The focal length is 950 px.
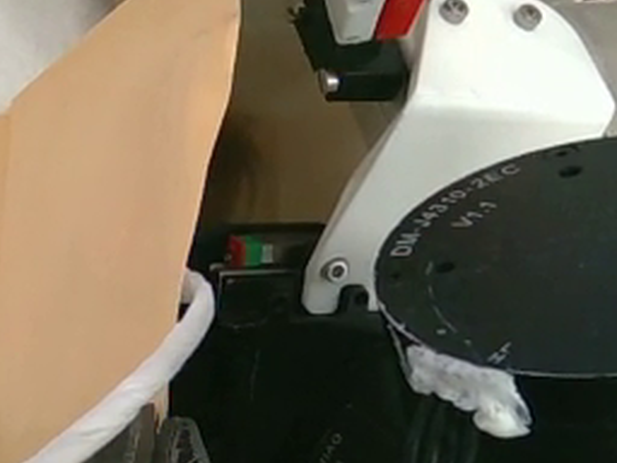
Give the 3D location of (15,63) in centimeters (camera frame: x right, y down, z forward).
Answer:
(-12.2, -7.0, 39.2)

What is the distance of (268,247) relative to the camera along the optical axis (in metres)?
0.210

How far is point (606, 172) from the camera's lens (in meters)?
0.148

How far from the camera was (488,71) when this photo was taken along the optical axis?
0.643 feet

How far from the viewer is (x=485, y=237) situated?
0.142 m

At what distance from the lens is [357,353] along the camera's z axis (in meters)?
0.212

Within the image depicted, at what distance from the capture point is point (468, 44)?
19.7cm

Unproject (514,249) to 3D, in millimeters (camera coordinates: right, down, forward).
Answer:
(28, 3, 138)

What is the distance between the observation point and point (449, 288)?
0.438 ft

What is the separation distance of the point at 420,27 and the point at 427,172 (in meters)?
0.028

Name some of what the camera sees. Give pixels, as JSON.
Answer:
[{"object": "white string handle", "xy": [73, 435]}]

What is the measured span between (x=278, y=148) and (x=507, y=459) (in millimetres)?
212

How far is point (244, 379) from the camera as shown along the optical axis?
0.206 metres

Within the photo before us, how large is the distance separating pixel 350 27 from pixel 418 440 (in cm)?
9.3
